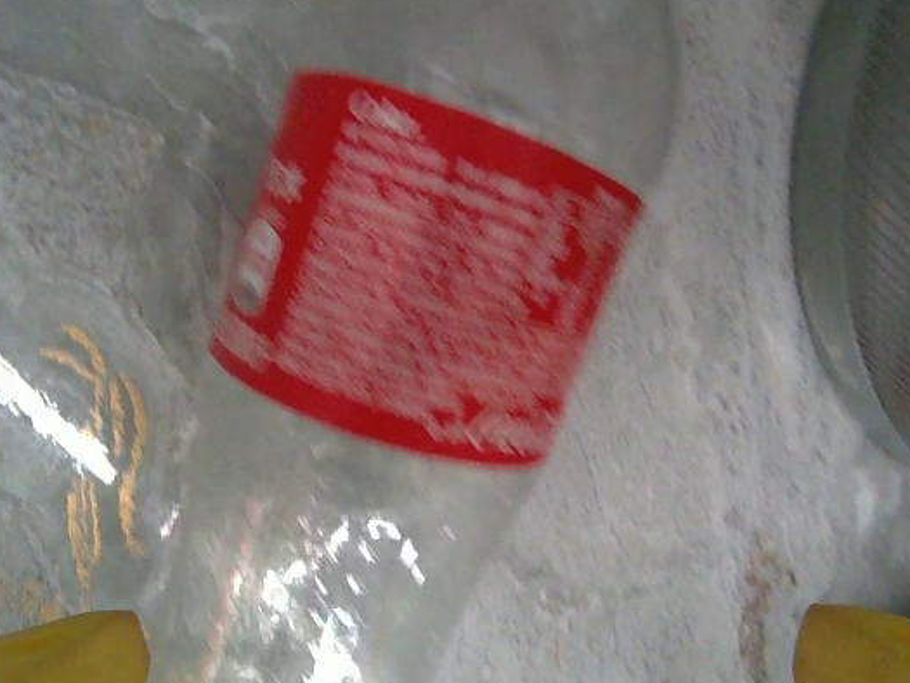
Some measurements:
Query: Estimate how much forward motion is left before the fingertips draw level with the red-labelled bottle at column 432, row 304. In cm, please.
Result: 2.0 cm.
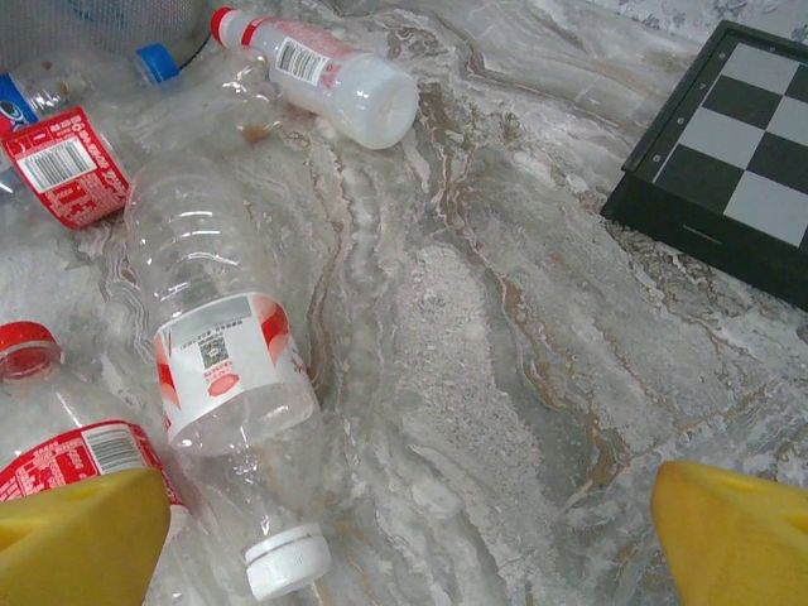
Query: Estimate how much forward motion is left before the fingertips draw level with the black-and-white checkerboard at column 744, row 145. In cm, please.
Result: 23.7 cm.
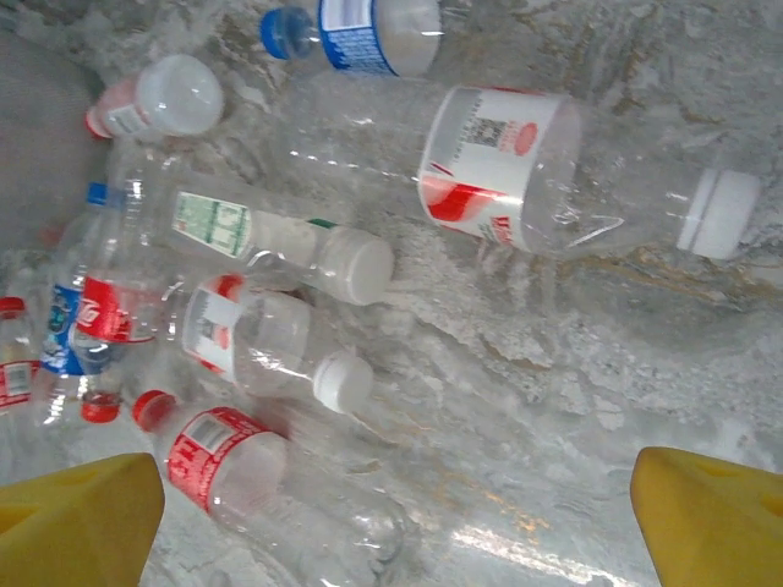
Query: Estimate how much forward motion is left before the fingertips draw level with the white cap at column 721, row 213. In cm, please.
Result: 9.4 cm.
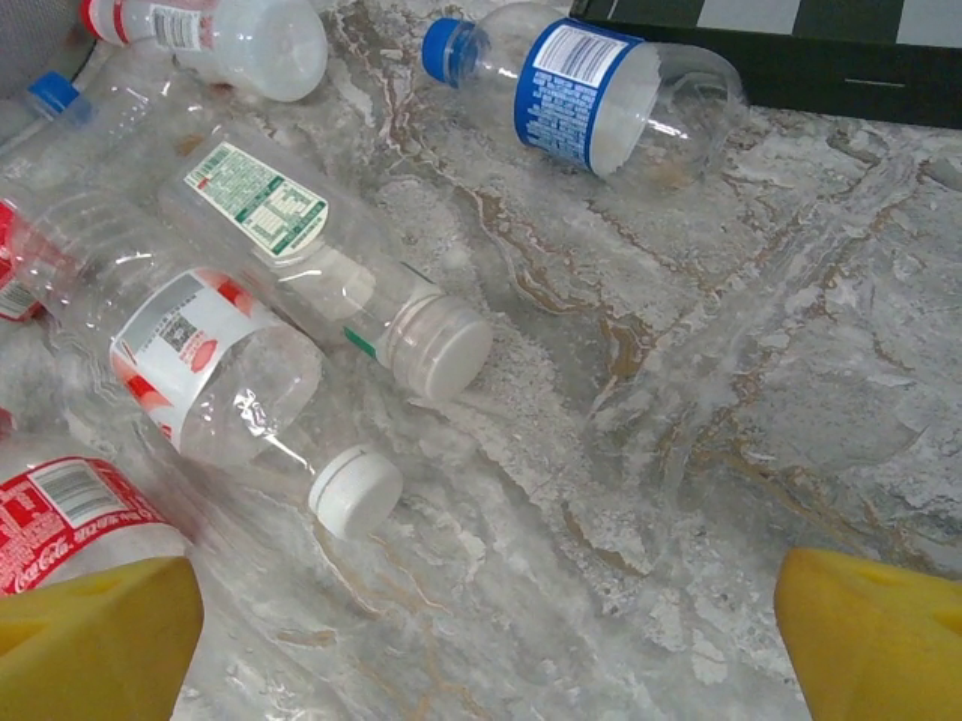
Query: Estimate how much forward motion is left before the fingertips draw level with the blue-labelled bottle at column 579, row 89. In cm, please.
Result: 19.7 cm.
